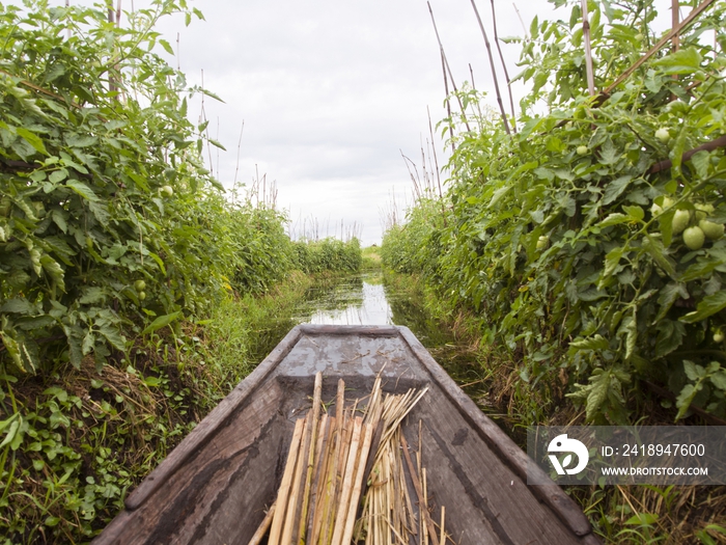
How far is the wooden plank located at (500, 440) from where the picture was taken in inches? Format: JSON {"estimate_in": 40.5}
the green leaf located at (680, 61) further than 43 inches from cam
Format: JSON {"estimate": false}
How far back from the lens is point (27, 399) in inches? Format: JSON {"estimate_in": 42.9}
How far away from the viewer does point (667, 459) sit in inches? Format: JSON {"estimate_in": 38.3}
